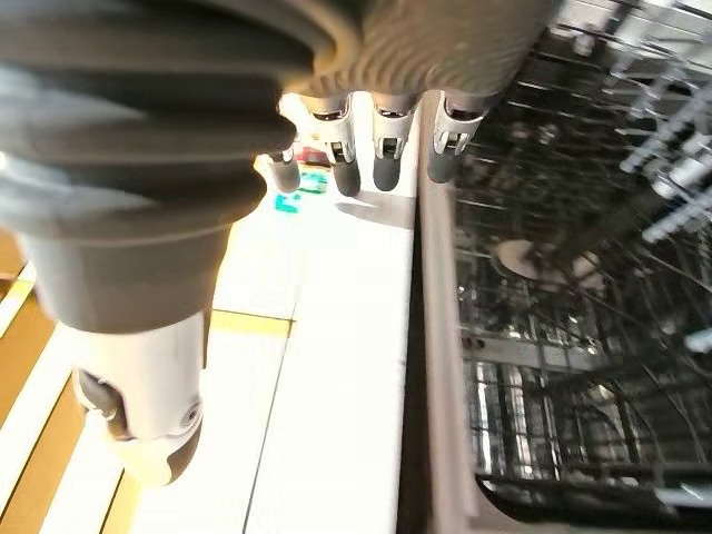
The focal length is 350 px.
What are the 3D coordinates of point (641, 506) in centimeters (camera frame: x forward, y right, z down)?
(13.2, 11.5, 8.4)

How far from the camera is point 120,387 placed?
66mm

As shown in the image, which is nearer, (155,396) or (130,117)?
(130,117)

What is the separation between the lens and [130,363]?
64 mm

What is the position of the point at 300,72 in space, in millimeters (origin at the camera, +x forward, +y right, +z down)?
(61, -7, -37)

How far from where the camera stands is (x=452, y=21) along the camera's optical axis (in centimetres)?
6.5

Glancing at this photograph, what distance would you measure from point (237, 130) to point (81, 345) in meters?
0.05

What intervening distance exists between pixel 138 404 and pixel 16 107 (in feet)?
0.17

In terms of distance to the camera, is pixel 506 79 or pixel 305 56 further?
pixel 506 79

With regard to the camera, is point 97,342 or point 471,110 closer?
point 97,342

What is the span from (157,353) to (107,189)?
3.0cm

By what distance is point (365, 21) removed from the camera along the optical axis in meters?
0.06

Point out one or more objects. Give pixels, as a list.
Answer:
- rack (577,333)

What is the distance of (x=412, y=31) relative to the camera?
0.212 feet

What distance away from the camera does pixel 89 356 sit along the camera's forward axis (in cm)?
6.3

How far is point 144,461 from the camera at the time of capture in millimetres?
78

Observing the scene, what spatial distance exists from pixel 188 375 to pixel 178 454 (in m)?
0.02

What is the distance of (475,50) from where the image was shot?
0.07m
